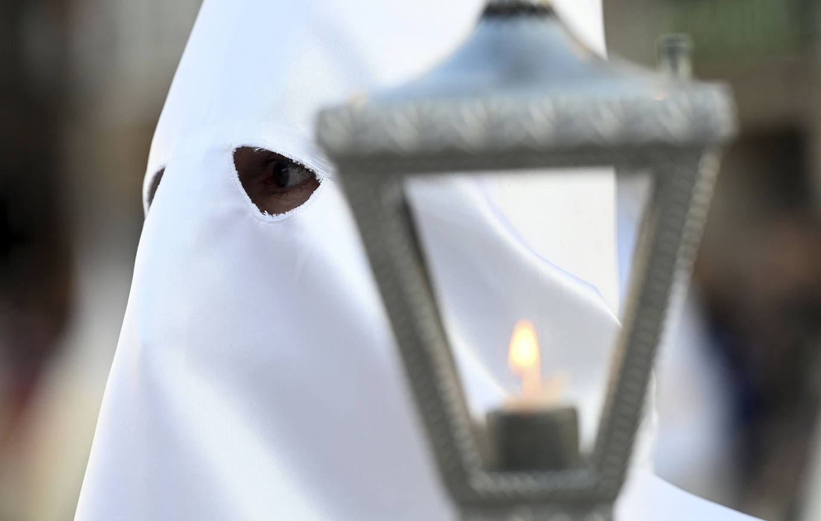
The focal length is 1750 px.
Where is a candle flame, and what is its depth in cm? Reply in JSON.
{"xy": [526, 357], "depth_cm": 82.4}
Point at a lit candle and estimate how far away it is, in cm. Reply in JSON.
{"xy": [533, 413], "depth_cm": 81.6}
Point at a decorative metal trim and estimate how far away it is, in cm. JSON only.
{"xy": [527, 124], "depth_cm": 76.4}
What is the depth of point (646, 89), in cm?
77.6
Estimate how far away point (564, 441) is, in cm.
81.9
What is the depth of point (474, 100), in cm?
77.0
